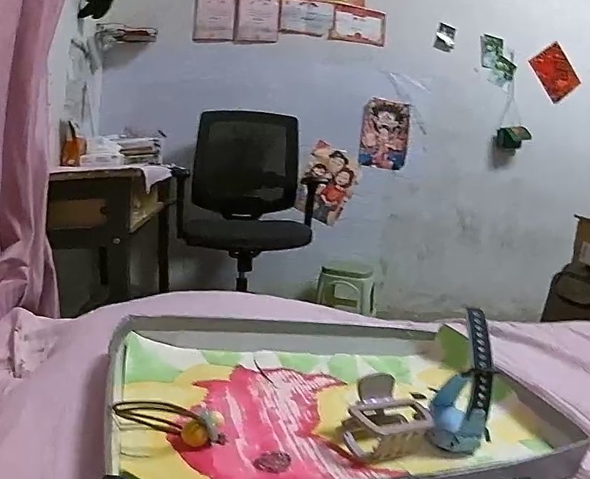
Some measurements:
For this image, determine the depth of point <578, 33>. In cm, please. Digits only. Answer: 236.9
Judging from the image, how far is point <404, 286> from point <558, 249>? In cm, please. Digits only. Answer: 111.5
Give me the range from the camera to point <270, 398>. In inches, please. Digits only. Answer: 13.4
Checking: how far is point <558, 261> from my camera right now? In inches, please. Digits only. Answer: 100.8
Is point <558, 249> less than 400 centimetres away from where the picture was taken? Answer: Yes.
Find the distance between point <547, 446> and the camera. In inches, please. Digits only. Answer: 12.1
